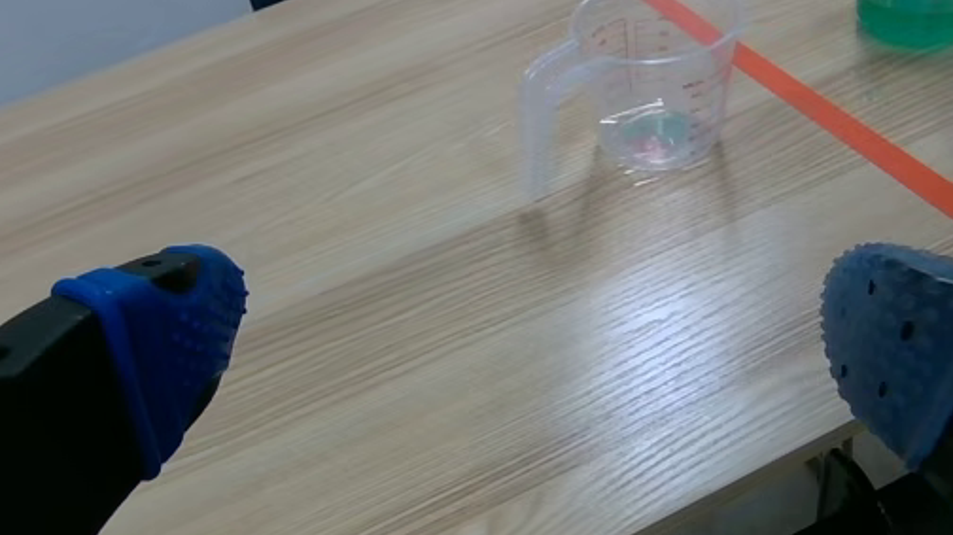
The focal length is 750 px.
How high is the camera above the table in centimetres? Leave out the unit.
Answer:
29.7
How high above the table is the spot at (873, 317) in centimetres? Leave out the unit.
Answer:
21.2
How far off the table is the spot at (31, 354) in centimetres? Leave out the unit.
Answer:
24.7
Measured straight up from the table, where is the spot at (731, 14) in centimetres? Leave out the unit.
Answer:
8.0
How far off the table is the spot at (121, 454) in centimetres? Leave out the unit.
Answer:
22.7
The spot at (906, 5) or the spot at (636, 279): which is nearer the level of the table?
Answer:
spot at (636, 279)
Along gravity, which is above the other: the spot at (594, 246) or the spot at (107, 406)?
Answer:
spot at (107, 406)
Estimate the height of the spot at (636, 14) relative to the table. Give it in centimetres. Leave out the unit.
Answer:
6.6
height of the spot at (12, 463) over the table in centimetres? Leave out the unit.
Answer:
24.2
